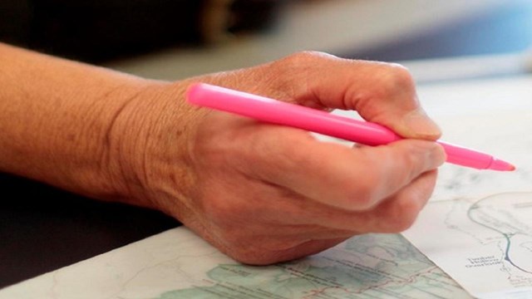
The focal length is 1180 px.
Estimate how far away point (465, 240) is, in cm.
56.6
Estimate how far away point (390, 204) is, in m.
0.51
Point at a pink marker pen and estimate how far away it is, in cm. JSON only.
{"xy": [322, 123], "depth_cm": 49.3}
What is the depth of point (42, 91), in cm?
63.6
